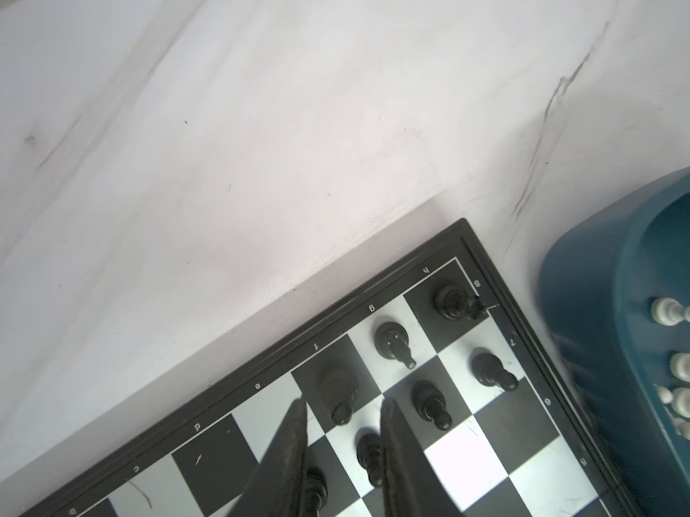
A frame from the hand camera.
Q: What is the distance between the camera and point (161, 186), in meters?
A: 0.176
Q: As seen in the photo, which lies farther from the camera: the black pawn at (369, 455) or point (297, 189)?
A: point (297, 189)
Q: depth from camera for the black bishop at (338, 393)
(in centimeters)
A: 14.8
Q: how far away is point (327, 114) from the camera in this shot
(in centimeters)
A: 18.2
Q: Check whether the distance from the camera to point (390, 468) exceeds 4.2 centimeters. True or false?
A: true
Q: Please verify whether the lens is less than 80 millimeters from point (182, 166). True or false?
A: false
